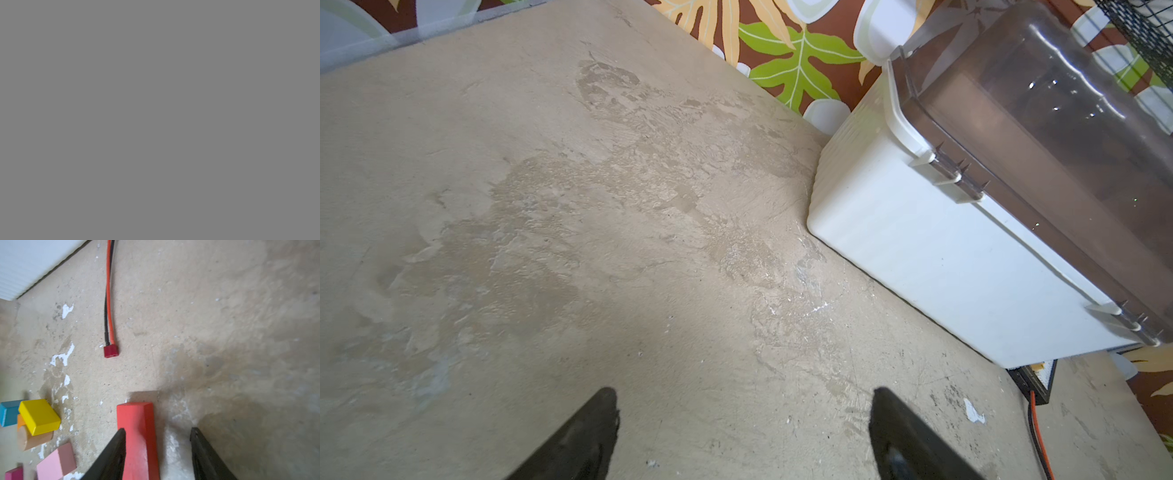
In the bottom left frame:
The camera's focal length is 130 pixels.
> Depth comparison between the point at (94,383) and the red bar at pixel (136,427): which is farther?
Probably the point at (94,383).
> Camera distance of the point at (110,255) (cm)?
Approximately 15.1 centimetres.
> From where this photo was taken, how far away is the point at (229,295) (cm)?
It's roughly 9.6 centimetres from the lens.
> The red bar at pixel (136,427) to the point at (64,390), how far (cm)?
14.0 centimetres or so.
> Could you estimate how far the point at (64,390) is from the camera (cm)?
The camera is 18.6 centimetres from the point at (64,390).
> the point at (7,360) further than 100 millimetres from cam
yes
